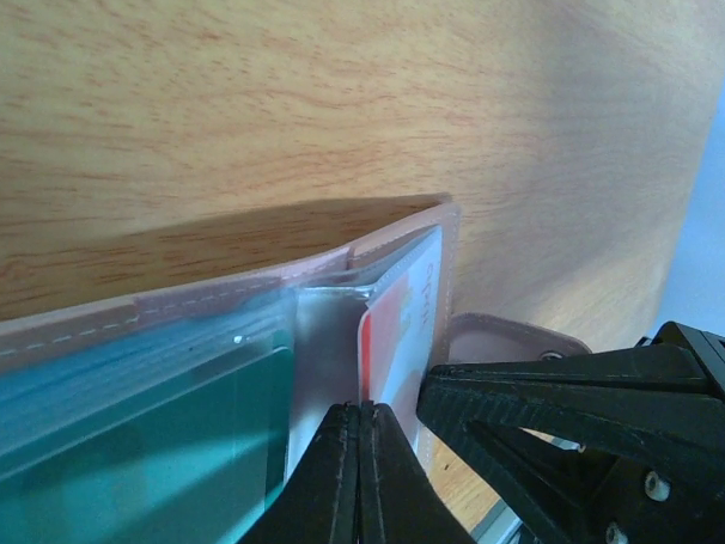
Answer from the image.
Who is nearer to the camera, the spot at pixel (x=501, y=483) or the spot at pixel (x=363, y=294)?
spot at pixel (x=363, y=294)
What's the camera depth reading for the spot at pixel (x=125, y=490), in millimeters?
73
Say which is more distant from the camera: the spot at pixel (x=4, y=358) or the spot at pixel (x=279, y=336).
spot at pixel (x=279, y=336)
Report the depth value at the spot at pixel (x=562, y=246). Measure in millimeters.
232
